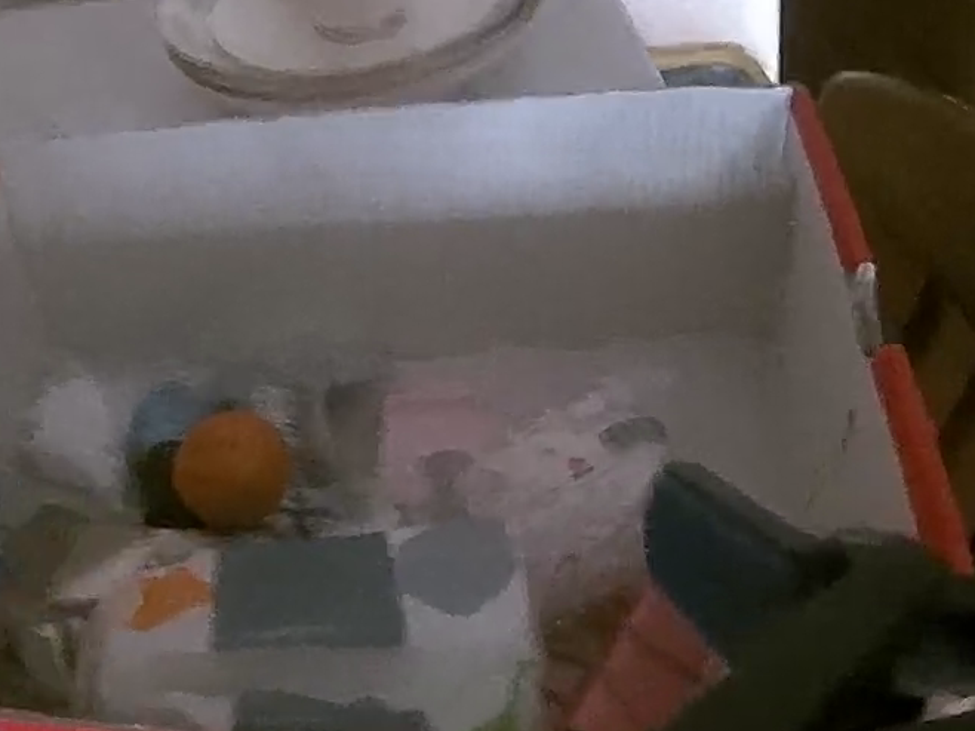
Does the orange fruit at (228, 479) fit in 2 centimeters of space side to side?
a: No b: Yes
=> a: No
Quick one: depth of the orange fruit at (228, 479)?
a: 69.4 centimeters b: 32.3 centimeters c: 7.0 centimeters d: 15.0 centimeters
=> b: 32.3 centimeters
